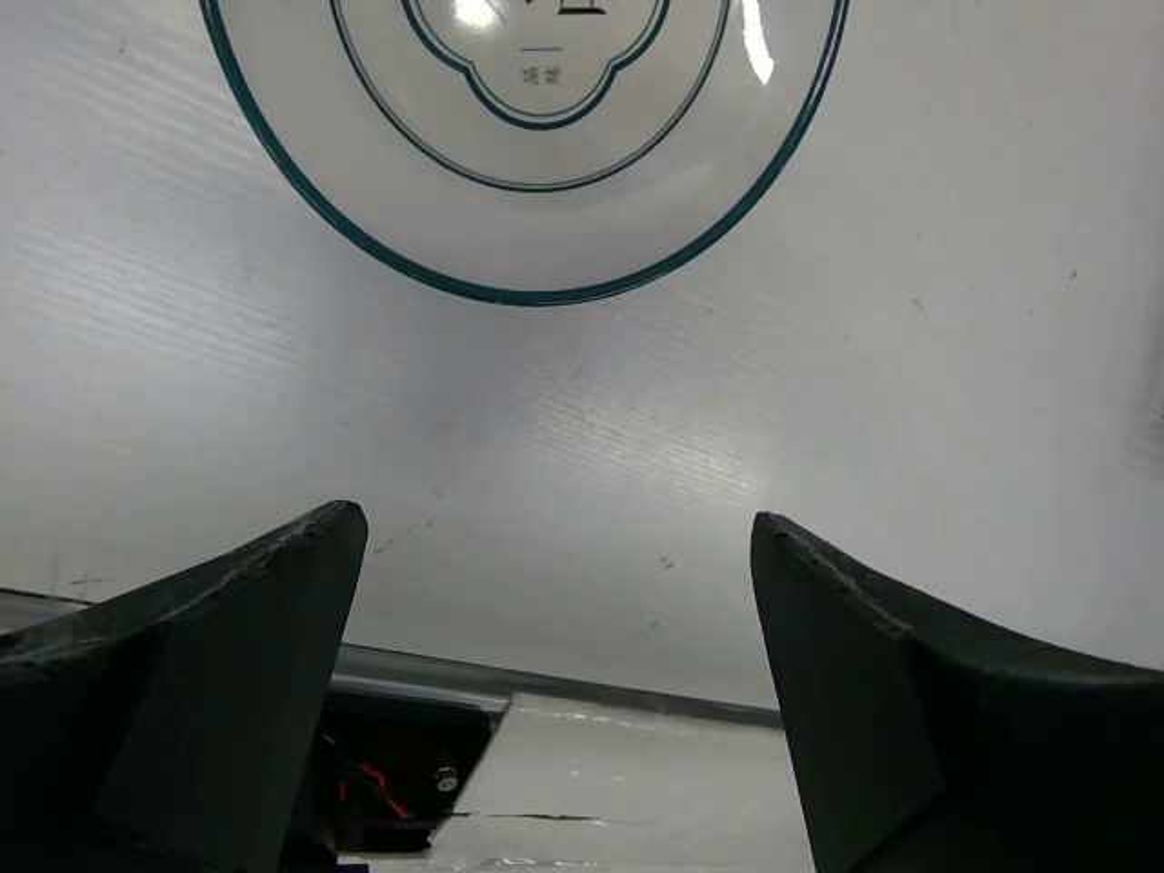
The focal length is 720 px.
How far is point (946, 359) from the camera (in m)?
0.319
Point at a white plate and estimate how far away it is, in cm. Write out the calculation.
Pixel: (515, 150)
Endpoints: (270, 151), (792, 151)
Span in pixels = 792 - 270 = 522 px
Physical span: about 16.8 cm
Depth = focal length * physical span / span in pixels = 720 * 16.8 / 522 = 23.2 cm
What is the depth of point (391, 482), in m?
0.285
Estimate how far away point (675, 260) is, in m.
0.248
